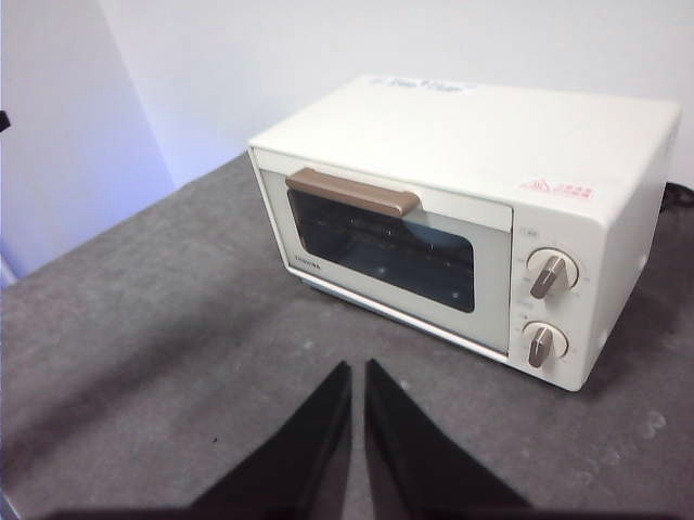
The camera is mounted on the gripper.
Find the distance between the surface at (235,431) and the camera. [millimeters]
~471 millimeters
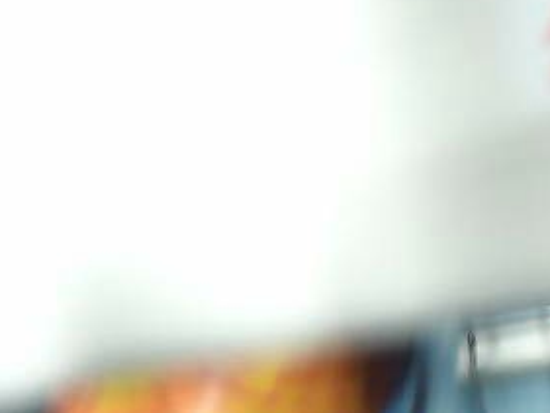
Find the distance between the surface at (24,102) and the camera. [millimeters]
~84 millimeters
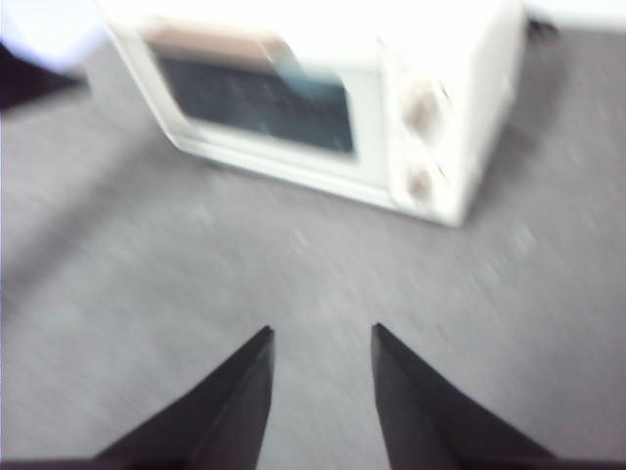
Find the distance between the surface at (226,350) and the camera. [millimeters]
~399 millimeters
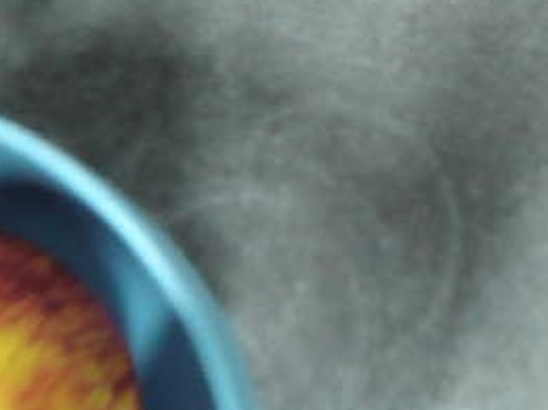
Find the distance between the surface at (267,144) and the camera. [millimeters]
~184 millimeters
